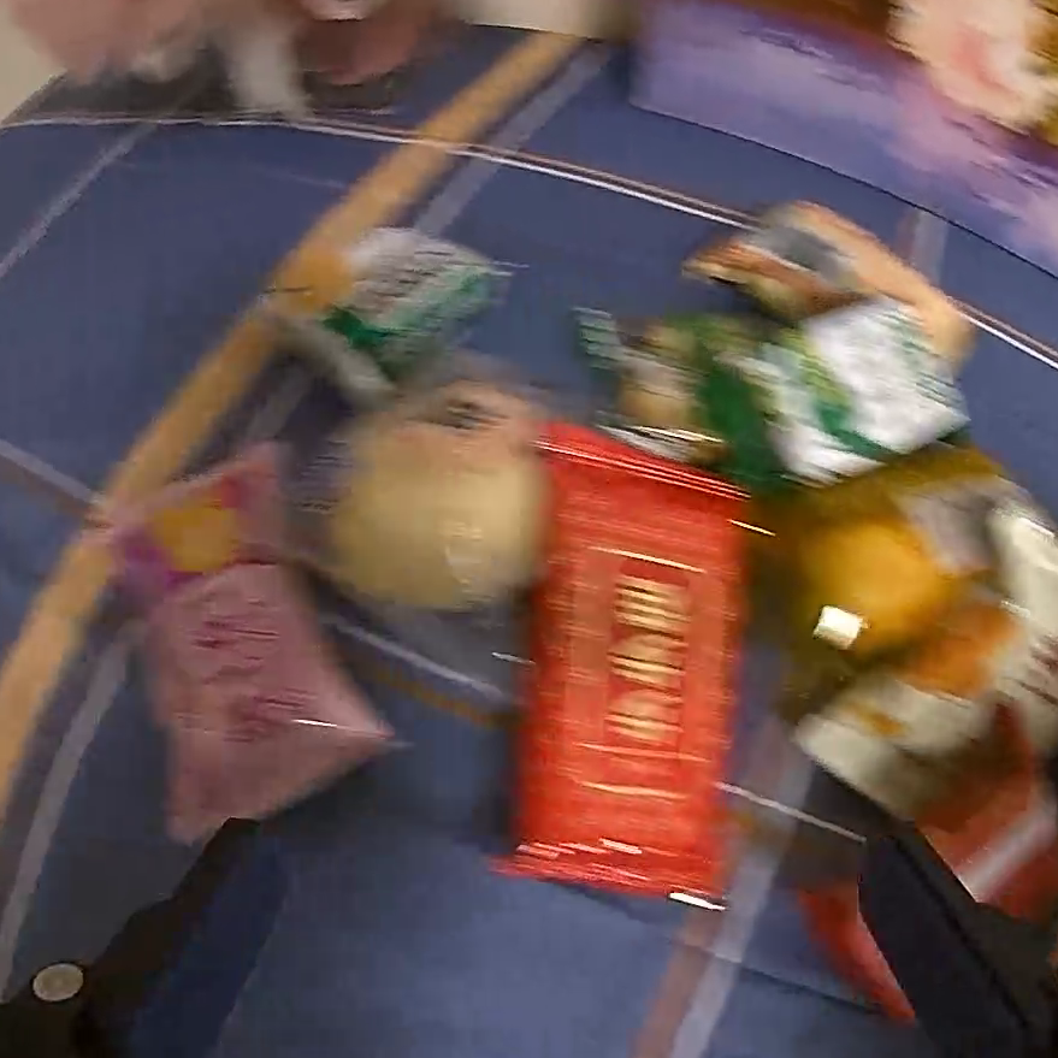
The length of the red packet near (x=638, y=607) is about 0.114 meters.
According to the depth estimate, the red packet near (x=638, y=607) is 0.186 meters from the camera.
